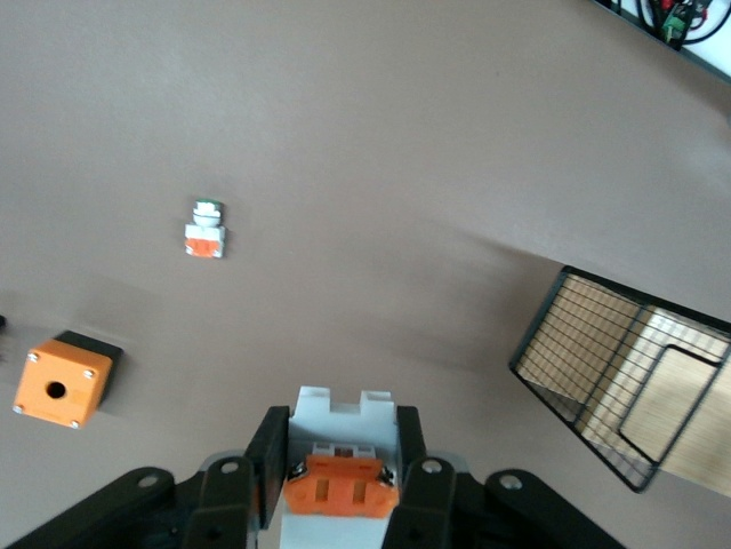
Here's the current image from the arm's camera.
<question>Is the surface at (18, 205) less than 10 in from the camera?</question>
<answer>No</answer>
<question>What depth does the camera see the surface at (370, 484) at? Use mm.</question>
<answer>The depth is 133 mm.</answer>
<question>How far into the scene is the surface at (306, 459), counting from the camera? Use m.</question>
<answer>I'd estimate 0.136 m.</answer>
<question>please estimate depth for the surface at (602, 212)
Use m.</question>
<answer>Around 0.564 m.</answer>
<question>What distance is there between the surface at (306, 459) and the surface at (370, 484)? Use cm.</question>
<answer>They're about 2.1 cm apart.</answer>
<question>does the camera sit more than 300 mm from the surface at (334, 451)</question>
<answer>No</answer>
